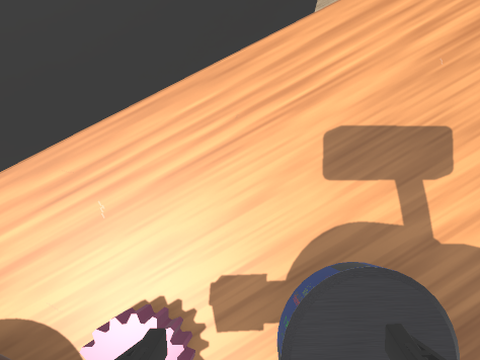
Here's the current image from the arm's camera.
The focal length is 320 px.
To grasp the can, the jaws have to slide right.
The lateral offset of the gear from the gripper fingertips is 7.0 cm to the left.
Measured along the approach axis, the fingertips are short of the spot at (250, 218) by 6.0 cm.
